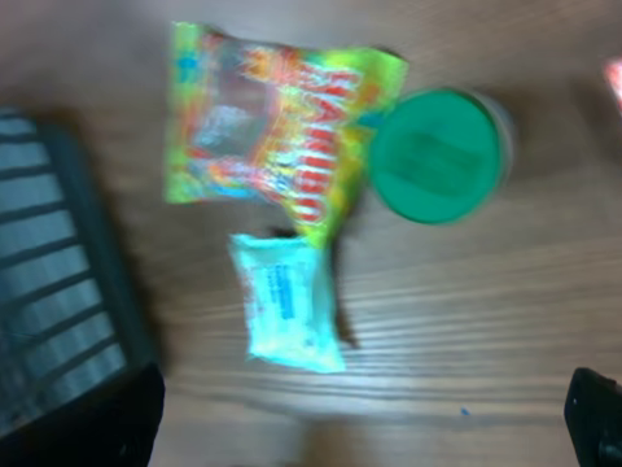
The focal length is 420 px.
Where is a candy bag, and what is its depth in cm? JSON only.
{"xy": [283, 267], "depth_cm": 31.8}
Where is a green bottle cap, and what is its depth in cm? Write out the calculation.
Position in the image: (438, 144)
Endpoints: (392, 209), (481, 103)
Apparent size = √((481 - 392)² + (209 - 103)²) = 138 px
Actual size ≈ 6.7 cm
Distance = focal length · actual size / apparent size = 420 · 6.7 / 138 = 20.4 cm
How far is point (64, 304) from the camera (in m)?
0.39
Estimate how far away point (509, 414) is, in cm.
31.9
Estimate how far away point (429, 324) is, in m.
0.33
